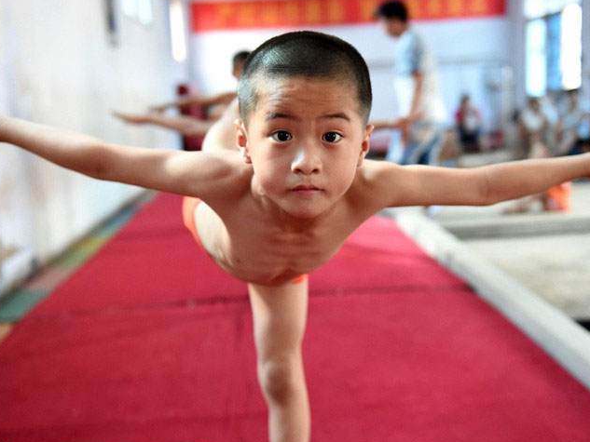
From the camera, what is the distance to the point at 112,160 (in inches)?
47.1

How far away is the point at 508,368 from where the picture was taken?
203 centimetres

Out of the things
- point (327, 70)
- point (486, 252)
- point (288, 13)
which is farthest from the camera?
point (288, 13)

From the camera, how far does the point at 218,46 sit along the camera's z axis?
37.1ft

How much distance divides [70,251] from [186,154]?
319 centimetres

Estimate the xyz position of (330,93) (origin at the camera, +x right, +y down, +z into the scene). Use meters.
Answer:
(0.05, -0.19, 0.94)

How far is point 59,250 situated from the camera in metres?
4.02

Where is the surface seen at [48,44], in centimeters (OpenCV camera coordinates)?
(-160, -115, 407)

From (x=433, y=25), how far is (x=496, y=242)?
805cm

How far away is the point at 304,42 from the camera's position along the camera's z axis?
0.96 m

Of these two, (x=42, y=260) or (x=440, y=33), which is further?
(x=440, y=33)

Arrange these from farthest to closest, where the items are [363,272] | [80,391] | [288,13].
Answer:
[288,13], [363,272], [80,391]

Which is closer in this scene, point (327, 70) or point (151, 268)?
point (327, 70)

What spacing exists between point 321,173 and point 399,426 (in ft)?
3.29

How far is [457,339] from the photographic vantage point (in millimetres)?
2283

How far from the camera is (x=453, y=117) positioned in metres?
11.3

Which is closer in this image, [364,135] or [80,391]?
[364,135]

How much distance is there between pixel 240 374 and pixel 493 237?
293 centimetres

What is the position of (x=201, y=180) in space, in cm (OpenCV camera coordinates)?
(-18, -8, 120)

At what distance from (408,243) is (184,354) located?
2.01 meters

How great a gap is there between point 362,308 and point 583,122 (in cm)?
728

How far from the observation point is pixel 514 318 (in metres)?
2.44

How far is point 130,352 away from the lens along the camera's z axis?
2.26 meters
